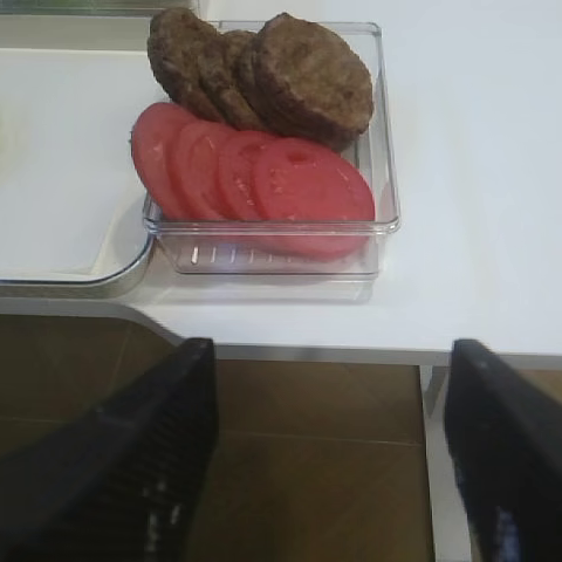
Relative to the gripper, how far over to the left or right is the red slice near x=160, y=122, in centimeters? About 9.4 cm to the left.
Give the two-axis move, ignoring depth, that centers the gripper on the tomato slice near x=194, y=151. Answer in centimeters. 7.6 cm to the left and 0.8 cm up, roughly.
What forward advance puts the fingertips level with the tomato slice near x=194, y=151, in centimeters? 21.7 cm.
how much further forward from the gripper tips to the red slice near x=160, y=122
Answer in centimeters. Around 21.9 cm to go.
